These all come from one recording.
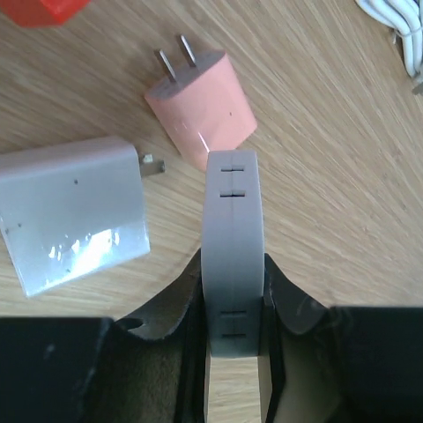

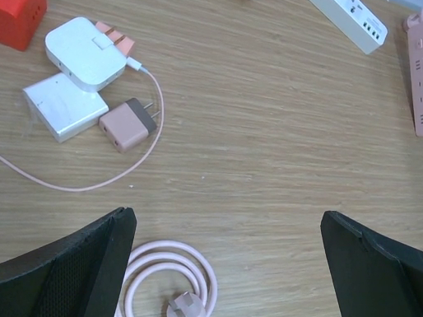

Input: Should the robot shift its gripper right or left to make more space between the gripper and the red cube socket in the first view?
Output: right
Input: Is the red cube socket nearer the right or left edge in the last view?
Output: left
